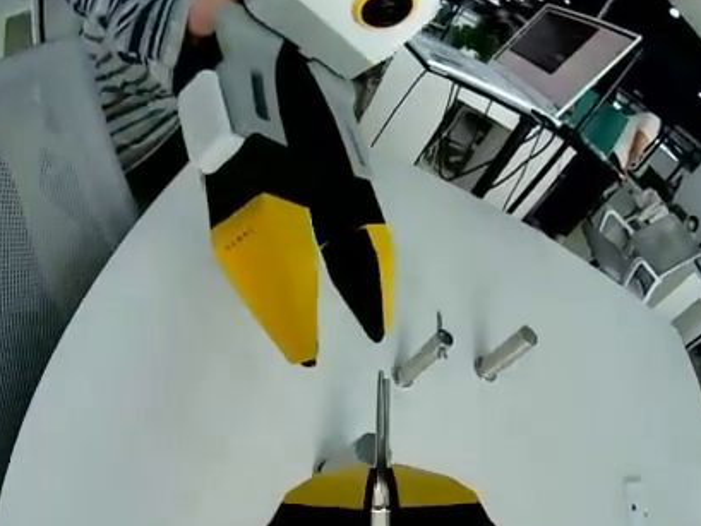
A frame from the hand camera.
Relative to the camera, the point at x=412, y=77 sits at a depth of 1727 mm.
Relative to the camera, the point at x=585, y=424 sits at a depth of 317 mm.
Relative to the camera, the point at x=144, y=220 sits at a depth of 282 mm.
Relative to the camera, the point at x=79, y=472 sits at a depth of 138 mm.
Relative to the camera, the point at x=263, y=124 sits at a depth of 109 mm.
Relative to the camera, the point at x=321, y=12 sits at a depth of 119 mm.
